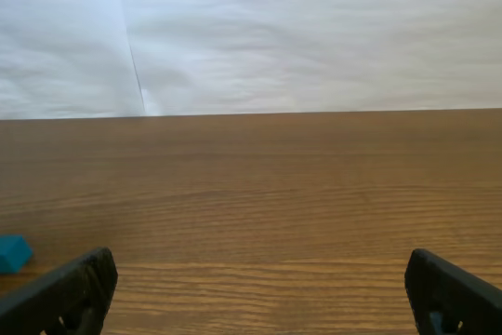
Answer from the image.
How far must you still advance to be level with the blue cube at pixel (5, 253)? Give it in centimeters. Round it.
14 centimeters forward.
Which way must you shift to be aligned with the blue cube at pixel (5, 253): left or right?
It's left for the blue cube at pixel (5, 253).
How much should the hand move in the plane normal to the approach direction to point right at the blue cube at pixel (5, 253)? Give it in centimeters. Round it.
Move 25 centimeters left and 14 centimeters down.
